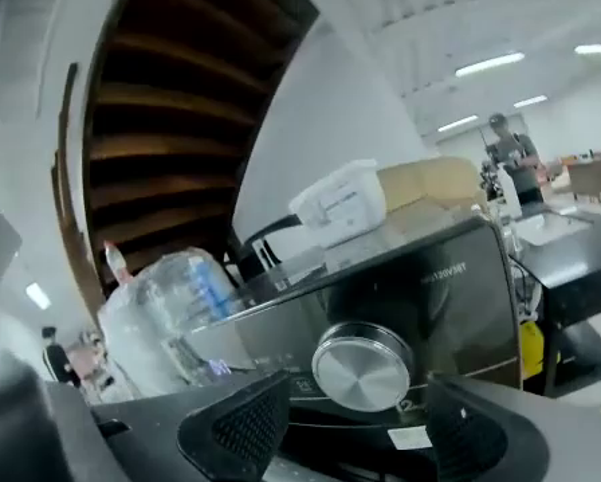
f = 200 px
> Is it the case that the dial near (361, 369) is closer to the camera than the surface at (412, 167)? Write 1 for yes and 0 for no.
1
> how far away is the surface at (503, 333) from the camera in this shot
2.8 inches
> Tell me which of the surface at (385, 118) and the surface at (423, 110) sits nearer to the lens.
The surface at (385, 118)
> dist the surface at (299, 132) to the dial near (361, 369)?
68.4 inches
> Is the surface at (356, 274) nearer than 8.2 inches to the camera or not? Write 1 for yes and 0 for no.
1
